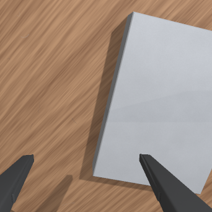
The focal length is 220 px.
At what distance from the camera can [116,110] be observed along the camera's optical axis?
19.3 cm

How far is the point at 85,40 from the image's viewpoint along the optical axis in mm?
200

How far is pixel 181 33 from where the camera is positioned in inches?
7.08

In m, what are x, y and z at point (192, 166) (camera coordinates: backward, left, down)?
(-0.214, -0.083, 0.058)

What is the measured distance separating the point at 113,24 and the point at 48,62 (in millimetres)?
66

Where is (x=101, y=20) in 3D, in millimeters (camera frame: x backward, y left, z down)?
(-197, 4, -74)

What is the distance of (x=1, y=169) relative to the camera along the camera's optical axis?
22.8 centimetres

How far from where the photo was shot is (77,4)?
0.630 ft

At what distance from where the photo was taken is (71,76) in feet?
0.680

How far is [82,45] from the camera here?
201mm

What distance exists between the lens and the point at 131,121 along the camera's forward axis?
19.6 cm

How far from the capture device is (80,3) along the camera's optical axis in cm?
19.2

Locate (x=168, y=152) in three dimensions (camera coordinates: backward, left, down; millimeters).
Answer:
(-207, -58, 43)
